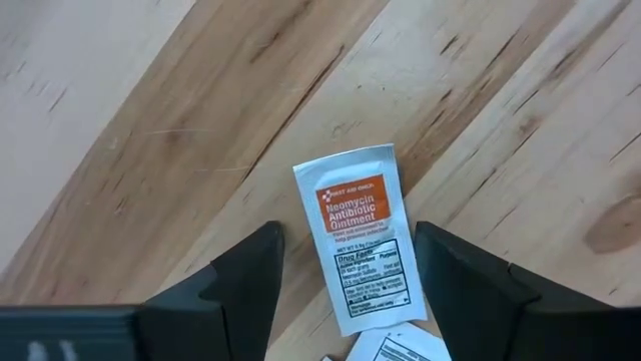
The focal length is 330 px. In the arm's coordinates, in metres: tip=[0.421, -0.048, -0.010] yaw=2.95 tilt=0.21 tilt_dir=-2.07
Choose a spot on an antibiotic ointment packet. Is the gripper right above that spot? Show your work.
Antibiotic ointment packet: at (362, 238)
Going straight down, the gripper lands at: (352, 239)
Gap right in the picture ≈ 0.000 m
Gap up in the picture ≈ 0.007 m
Picture right, in the arm's axes = (cos(yaw), sin(yaw)) = (cos(2.95), sin(2.95)) = (-0.982, 0.190)
Picture up, in the arm's axes = (-sin(yaw), cos(yaw)) = (-0.190, -0.982)
Move = gap right * picture right + gap up * picture up = 0.000 * (-0.982, 0.190) + 0.007 * (-0.190, -0.982) = (-0.001, -0.007) m
New position = tip + move = (0.421, -0.048) + (-0.001, -0.007) = (0.420, -0.055) m
Distance to move = sqrt((-0.001)^2 + (-0.007)^2) = 0.007 m
Lined up (within 0.02 m)? 0.007 < 0.02, so yes
